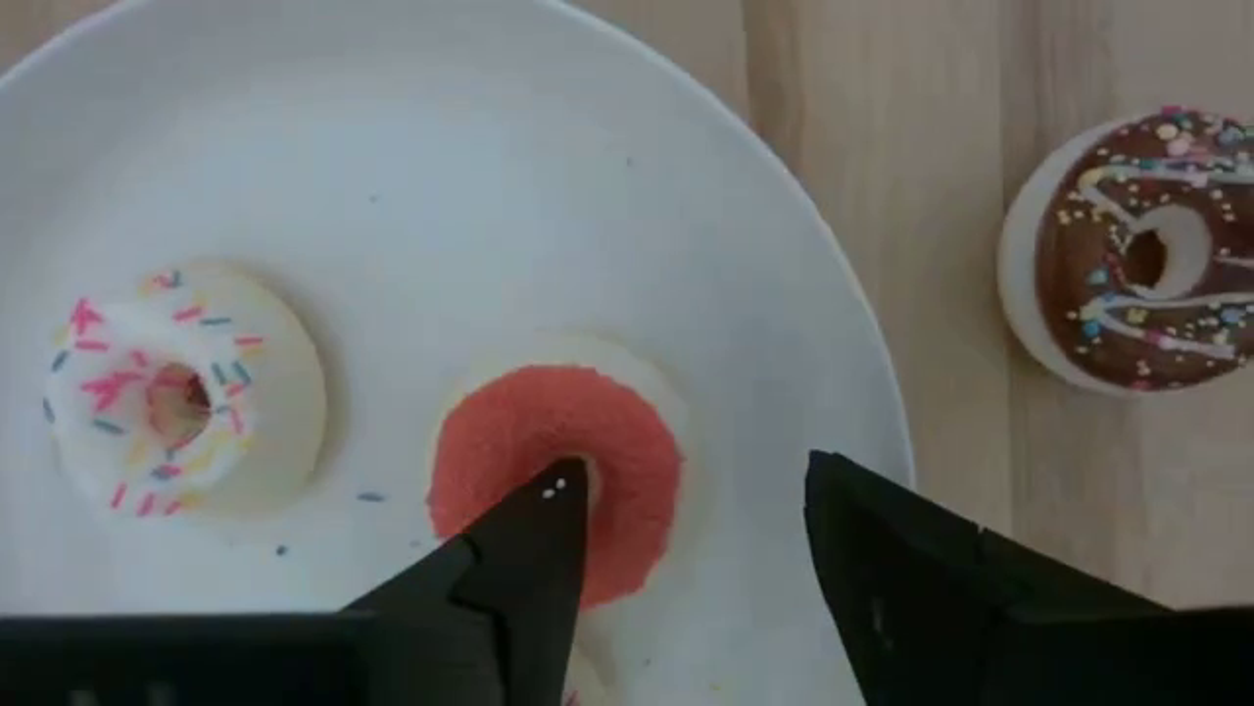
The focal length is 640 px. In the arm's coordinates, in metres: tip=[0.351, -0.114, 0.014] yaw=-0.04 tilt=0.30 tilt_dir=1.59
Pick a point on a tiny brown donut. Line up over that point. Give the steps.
Tiny brown donut: pixel (1147, 248)
Going straight down, the gripper lands at: (690, 467)
Gap right in the image: about 0.083 m
Gap up in the image: about 0.038 m
Image right, in the arm's axes = (cos(yaw), sin(yaw)) = (cos(-0.04), sin(-0.04)) = (0.999, -0.040)
Image up, in the arm's axes = (-sin(yaw), cos(yaw)) = (0.040, 0.999)
Move = gap right * image right + gap up * image up = 0.083 * (0.999, -0.040) + 0.038 * (0.040, 0.999) = (0.084, 0.035) m
Goal = tip + move = (0.351, -0.114) + (0.084, 0.035) = (0.435, -0.079) m
Length of the move = sqrt(0.084^2 + 0.035^2) = 0.091 m
Lined up before moving (within 0.02 m)? 0.091 >= 0.02, so no
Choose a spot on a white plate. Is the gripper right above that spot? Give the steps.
White plate: pixel (392, 138)
Going straight down, the gripper lands at: (690, 467)
Gap right in the image: about -0.054 m
Gap up in the image: about 0.060 m
Image right, in the arm's axes = (cos(yaw), sin(yaw)) = (cos(-0.04), sin(-0.04)) = (0.999, -0.040)
Image up, in the arm's axes = (-sin(yaw), cos(yaw)) = (0.040, 0.999)
Move = gap right * image right + gap up * image up = -0.054 * (0.999, -0.040) + 0.060 * (0.040, 0.999) = (-0.052, 0.062) m
Goal = tip + move = (0.351, -0.114) + (-0.052, 0.062) = (0.299, -0.052) m
Length of the move = sqrt((-0.052)^2 + 0.062^2) = 0.081 m
Lined up (within 0.02 m)? 0.081 >= 0.02, so no
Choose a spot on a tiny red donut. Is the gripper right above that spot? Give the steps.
Tiny red donut: pixel (618, 442)
Going straight down, the gripper lands at: (690, 467)
Gap right in the image: about -0.012 m
Gap up in the image: about 0.006 m
Image right, in the arm's axes = (cos(yaw), sin(yaw)) = (cos(-0.04), sin(-0.04)) = (0.999, -0.040)
Image up, in the arm's axes = (-sin(yaw), cos(yaw)) = (0.040, 0.999)
Move = gap right * image right + gap up * image up = -0.012 * (0.999, -0.040) + 0.006 * (0.040, 0.999) = (-0.012, 0.006) m
Goal = tip + move = (0.351, -0.114) + (-0.012, 0.006) = (0.339, -0.108) m
Length of the move = sqrt((-0.012)^2 + 0.006^2) = 0.013 m
Lined up (within 0.02 m)? 0.013 < 0.02, so yes
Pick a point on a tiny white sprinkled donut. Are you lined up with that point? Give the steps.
Tiny white sprinkled donut: pixel (177, 395)
Going straight down, the gripper lands at: (690, 467)
Gap right in the image: about -0.094 m
Gap up in the image: about 0.012 m
Image right, in the arm's axes = (cos(yaw), sin(yaw)) = (cos(-0.04), sin(-0.04)) = (0.999, -0.040)
Image up, in the arm's axes = (-sin(yaw), cos(yaw)) = (0.040, 0.999)
Move = gap right * image right + gap up * image up = -0.094 * (0.999, -0.040) + 0.012 * (0.040, 0.999) = (-0.093, 0.016) m
Goal = tip + move = (0.351, -0.114) + (-0.093, 0.016) = (0.258, -0.098) m
Length of the move = sqrt((-0.093)^2 + 0.016^2) = 0.094 m
Lined up (within 0.02 m)? 0.094 >= 0.02, so no
